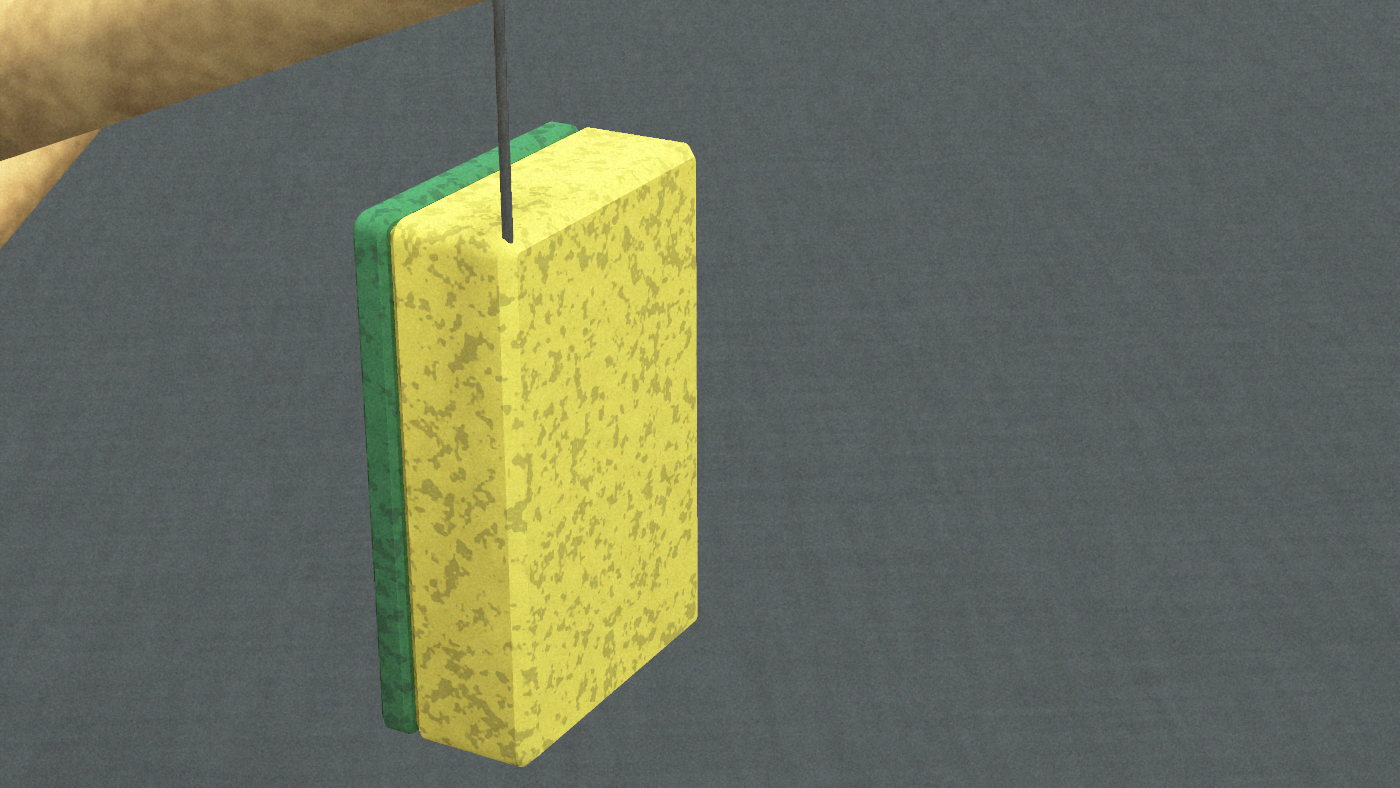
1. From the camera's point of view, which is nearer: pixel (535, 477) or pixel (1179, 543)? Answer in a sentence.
Pixel (535, 477) is nearer.
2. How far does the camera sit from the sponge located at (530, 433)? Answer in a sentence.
I'd say 36.9 cm.
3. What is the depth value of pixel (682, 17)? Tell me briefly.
Roughly 108.4 cm.
